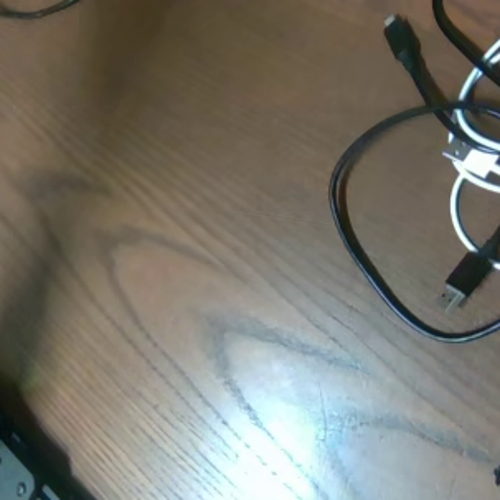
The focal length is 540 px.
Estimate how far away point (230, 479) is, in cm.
34.9
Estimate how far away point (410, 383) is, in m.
0.30
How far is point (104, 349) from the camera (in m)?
0.40
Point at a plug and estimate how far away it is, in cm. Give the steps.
Pixel: (472, 271)
Edge pixels: (442, 306), (483, 256)
Size in the image = √((483 - 442)² + (306 - 256)²) = 65 px
True size ≈ 3.3 cm
Depth = focal length × true size / size in the image = 540 × 3.3 / 65 = 27.4 cm
